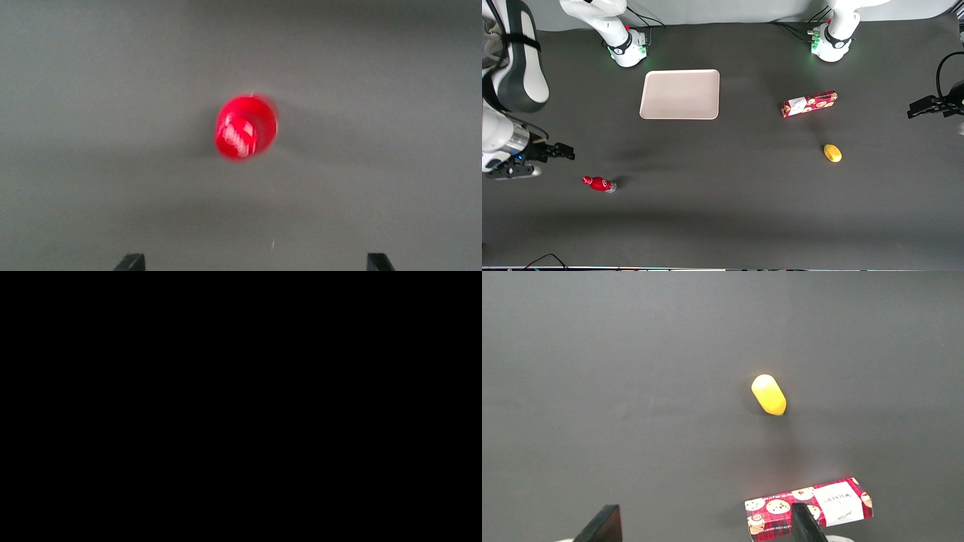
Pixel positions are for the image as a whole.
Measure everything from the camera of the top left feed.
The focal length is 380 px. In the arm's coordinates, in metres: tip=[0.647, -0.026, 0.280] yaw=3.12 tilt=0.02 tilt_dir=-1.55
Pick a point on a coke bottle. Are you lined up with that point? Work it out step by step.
Coke bottle: at (245, 128)
Spot straight below the gripper: (268, 152)
Offset right in the picture ≈ -0.012 m
Offset up in the picture ≈ 0.043 m
Picture right, in the arm's axes = (cos(yaw), sin(yaw)) = (cos(3.12), sin(3.12)) = (-1.000, 0.022)
Picture up, in the arm's axes = (-sin(yaw), cos(yaw)) = (-0.022, -1.000)
Move = offset right · picture right + offset up · picture up = -0.012 · (-1.000, 0.022) + 0.043 · (-0.022, -1.000) = (0.011, -0.043) m
Goal = tip + move = (0.647, -0.026) + (0.011, -0.043) = (0.658, -0.069) m
Distance to move = √(0.011² + (-0.043)²) = 0.044 m
Lined up (within 0.02 m)? 0.044 ≥ 0.02, so no
